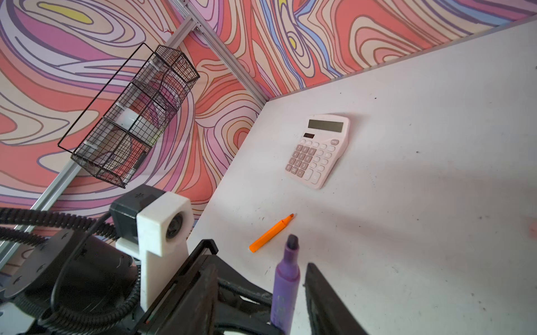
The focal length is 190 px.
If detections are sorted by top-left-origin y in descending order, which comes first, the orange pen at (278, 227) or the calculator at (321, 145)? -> the orange pen
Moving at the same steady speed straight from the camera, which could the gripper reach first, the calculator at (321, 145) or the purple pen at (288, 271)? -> the purple pen
